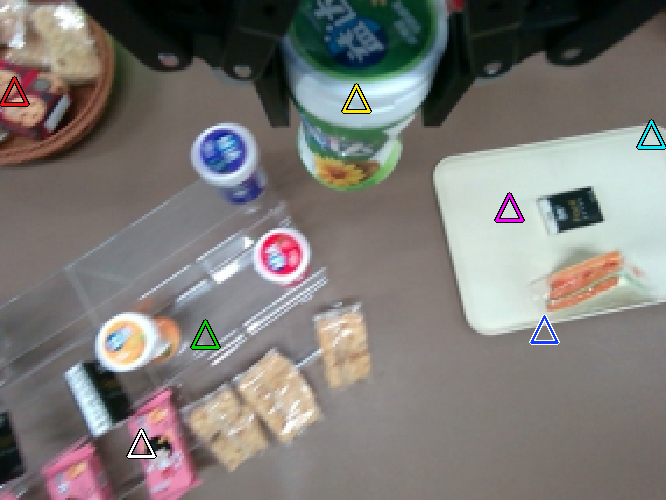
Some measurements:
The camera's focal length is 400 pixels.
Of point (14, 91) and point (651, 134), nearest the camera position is point (14, 91).
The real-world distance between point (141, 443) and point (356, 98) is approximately 0.50 meters.
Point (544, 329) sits 0.57 meters from the camera.
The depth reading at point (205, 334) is 0.56 meters.
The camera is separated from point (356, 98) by 0.12 meters.
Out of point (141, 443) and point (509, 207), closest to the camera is point (141, 443).
